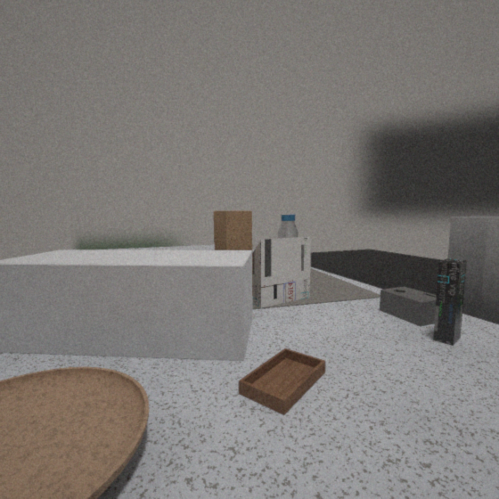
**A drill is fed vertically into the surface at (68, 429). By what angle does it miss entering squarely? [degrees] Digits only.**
0

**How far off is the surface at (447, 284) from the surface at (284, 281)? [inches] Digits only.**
7.7

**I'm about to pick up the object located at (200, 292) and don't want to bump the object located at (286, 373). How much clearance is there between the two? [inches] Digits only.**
1.1

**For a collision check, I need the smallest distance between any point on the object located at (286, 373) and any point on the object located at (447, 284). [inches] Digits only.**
5.5

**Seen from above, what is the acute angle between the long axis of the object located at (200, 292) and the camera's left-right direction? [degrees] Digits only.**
5

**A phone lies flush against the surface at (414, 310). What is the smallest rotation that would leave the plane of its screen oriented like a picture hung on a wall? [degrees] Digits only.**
0

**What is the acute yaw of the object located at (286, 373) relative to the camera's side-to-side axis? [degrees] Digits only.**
52

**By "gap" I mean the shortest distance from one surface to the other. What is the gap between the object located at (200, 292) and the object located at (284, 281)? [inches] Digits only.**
1.7

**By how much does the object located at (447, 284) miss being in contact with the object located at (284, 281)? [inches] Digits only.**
7.0

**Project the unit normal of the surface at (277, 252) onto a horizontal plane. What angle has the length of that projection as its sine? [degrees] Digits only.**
90

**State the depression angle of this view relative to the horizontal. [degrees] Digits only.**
7

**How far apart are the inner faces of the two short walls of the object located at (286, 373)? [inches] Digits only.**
2.4

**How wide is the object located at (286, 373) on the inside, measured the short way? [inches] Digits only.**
1.3

